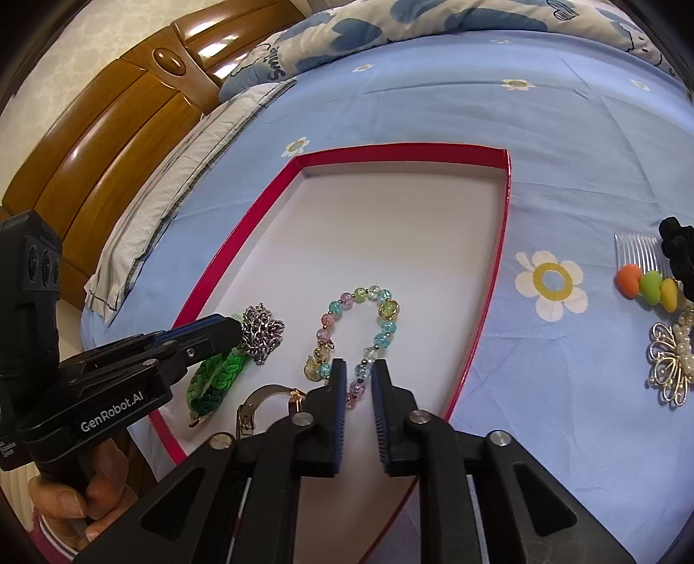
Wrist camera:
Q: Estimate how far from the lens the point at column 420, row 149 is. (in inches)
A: Approximately 7.3 in
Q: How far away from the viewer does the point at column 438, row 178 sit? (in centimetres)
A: Approximately 18.8 cm
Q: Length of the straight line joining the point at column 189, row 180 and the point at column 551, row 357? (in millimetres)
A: Approximately 618 mm
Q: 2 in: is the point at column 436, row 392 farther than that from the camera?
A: Yep
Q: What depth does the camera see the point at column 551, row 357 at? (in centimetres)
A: Approximately 10.4 cm
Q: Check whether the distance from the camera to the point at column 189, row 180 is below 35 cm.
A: Nope
